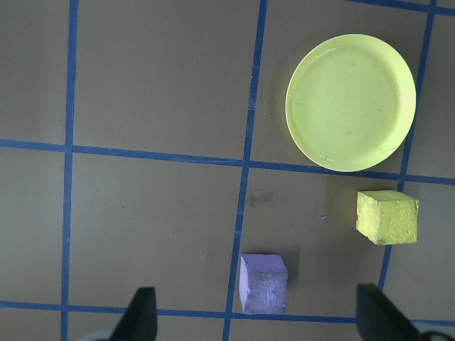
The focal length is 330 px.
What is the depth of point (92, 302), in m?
0.487
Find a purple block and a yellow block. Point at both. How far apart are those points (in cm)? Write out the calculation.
Purple block: at (264, 284), depth ~ 44.1 cm
Yellow block: at (387, 217), depth ~ 43.6 cm
Gap across the image ~ 18.5 cm
Depth gap = 44.1 - 43.6 = 0.5 cm
Total distance = sqrt(gap across the image**2 + depth gap**2) = sqrt(18.5**2 + 0.5**2) = 18.5 cm
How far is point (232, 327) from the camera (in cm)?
51.3
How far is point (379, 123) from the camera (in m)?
0.469
